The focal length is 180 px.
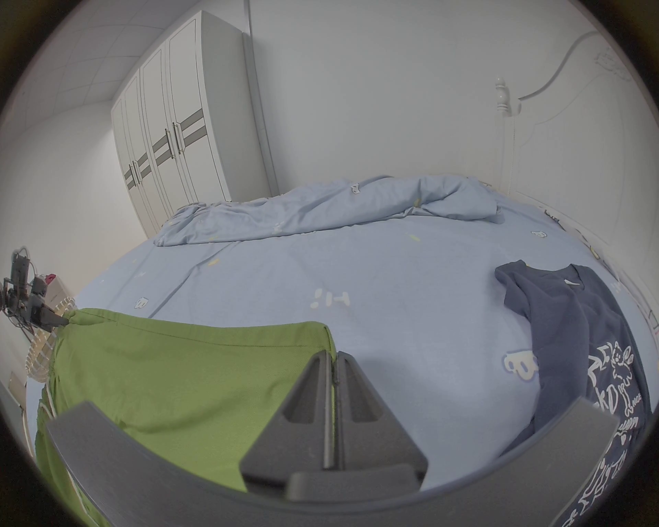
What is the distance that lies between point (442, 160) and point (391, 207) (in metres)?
1.08

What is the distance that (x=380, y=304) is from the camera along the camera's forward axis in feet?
0.66

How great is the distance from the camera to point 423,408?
10.1cm

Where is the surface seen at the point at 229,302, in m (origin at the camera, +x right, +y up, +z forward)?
(-0.147, -0.057, 0.237)

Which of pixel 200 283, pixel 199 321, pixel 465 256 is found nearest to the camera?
pixel 199 321

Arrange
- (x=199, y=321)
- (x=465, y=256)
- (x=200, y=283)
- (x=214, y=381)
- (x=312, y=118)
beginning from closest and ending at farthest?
(x=214, y=381) → (x=199, y=321) → (x=465, y=256) → (x=200, y=283) → (x=312, y=118)

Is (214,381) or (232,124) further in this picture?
(232,124)

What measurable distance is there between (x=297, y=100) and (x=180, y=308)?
1479 millimetres

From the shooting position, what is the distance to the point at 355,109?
98.1cm

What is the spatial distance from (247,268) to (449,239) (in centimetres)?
39.2

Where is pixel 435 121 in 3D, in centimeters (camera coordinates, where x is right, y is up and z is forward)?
(73.1, 97.3, 90.0)

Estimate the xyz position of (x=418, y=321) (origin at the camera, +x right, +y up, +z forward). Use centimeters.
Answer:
(9.4, -6.1, 17.1)

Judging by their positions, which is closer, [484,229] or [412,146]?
[484,229]

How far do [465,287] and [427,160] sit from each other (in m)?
1.27

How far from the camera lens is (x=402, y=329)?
0.548ft

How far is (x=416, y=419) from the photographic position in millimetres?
96

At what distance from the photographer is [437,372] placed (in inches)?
4.81

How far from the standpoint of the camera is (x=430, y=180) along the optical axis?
432 mm

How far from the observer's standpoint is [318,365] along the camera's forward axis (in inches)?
2.89

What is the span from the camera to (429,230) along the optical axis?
34.9 cm

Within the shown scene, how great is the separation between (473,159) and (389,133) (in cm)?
61.6

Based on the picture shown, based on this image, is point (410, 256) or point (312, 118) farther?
point (312, 118)

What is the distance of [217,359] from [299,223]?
13.55 inches
